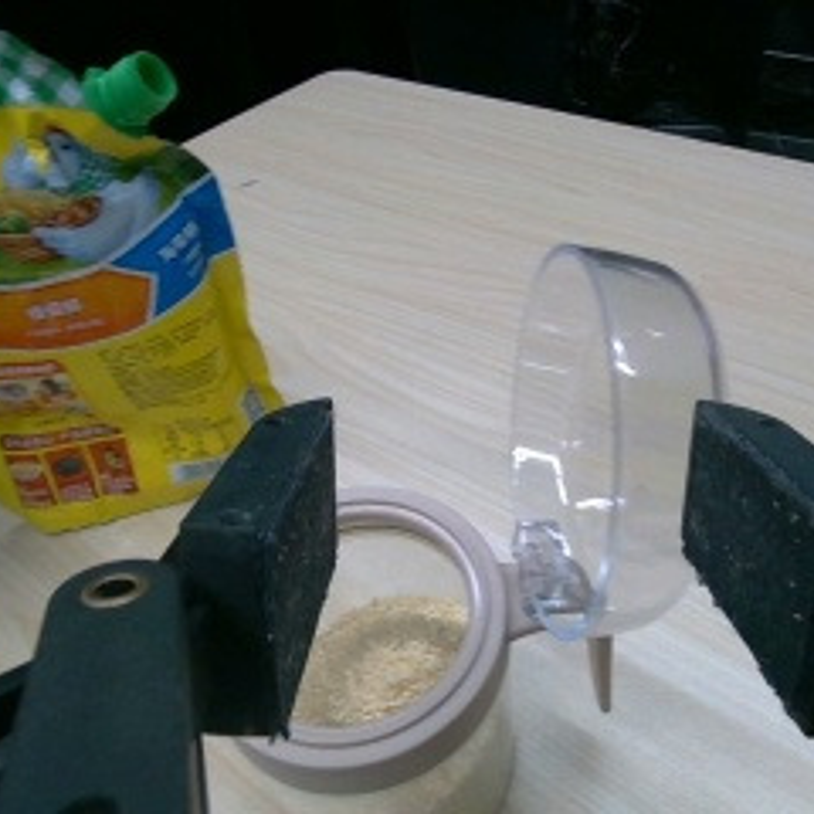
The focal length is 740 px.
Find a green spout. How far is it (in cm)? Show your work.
Location: (130, 93)
Opposite edges: (103, 118), (154, 54)
Span in pixels = sqrt((154 - 103)**2 + (118 - 54)**2) = 82 px
Actual span ~ 2.5 cm
Distance = focal length * actual span / span in pixels = 740 * 2.5 / 82 = 22.6 cm
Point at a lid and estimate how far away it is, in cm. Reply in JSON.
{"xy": [618, 364], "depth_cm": 11.8}
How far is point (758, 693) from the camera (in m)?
0.259
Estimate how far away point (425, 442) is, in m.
0.358
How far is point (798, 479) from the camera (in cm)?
7.7
